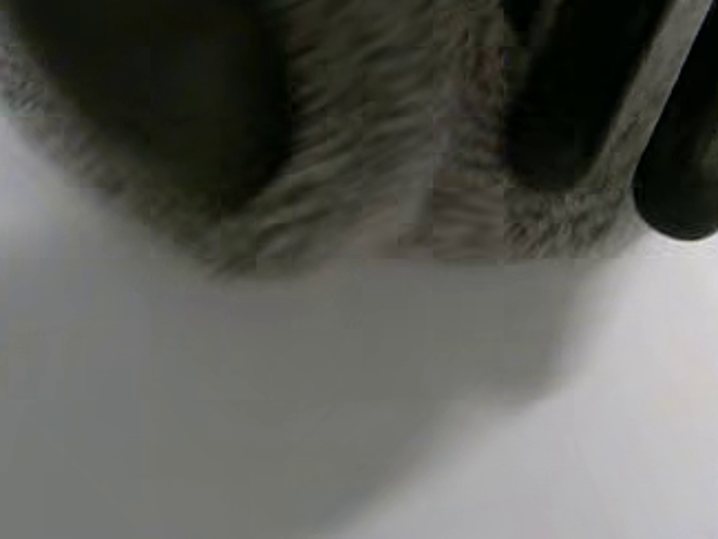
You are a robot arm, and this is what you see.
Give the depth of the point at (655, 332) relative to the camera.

About 170 mm from the camera.

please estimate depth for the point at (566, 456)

The depth is 147 mm.

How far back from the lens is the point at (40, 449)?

Roughly 121 mm from the viewpoint.

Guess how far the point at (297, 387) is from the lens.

It's roughly 137 mm from the lens.

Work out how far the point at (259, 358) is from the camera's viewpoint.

137 mm, roughly.

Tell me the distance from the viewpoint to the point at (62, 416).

Depth: 124 mm.

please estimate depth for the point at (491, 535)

About 133 mm from the camera.

